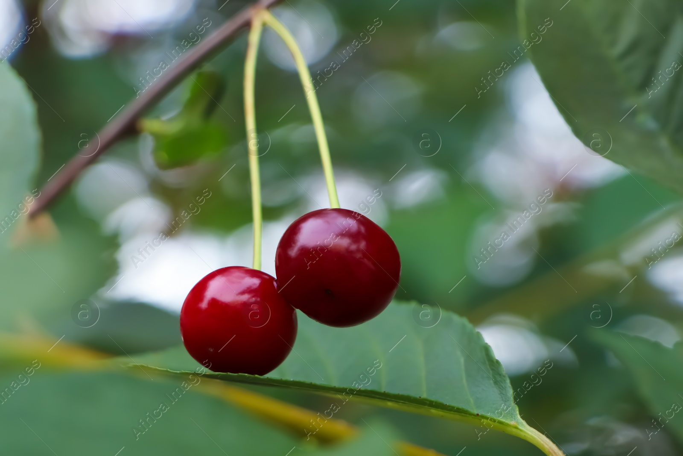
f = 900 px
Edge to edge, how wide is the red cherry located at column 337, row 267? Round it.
It's about 2 cm across.
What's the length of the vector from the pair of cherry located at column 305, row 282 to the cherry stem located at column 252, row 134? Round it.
That's roughly 3 cm.
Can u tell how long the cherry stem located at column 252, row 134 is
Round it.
I'd guess 5 cm.
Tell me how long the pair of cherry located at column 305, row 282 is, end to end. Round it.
It's about 4 cm long.
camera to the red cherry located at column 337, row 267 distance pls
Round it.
It's roughly 14 cm from the lens.
